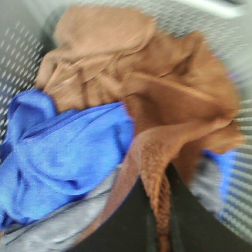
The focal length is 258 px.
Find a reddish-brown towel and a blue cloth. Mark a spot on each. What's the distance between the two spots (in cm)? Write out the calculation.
Reddish-brown towel: pixel (148, 100), depth: about 27.2 cm
Blue cloth: pixel (58, 152), depth: about 25.4 cm
Offset in the image plane: about 10.1 cm
Depth offset = 27.2 - 25.4 = 1.8 cm
Total distance = sqrt(offset in the image plane^2 + depth offset^2) = sqrt(10.1^2 + 1.8^2) = 10.3 cm
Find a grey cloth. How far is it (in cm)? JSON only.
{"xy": [58, 228], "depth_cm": 24.4}
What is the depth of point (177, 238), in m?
0.064
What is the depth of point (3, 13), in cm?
20.3
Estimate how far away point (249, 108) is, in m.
0.288
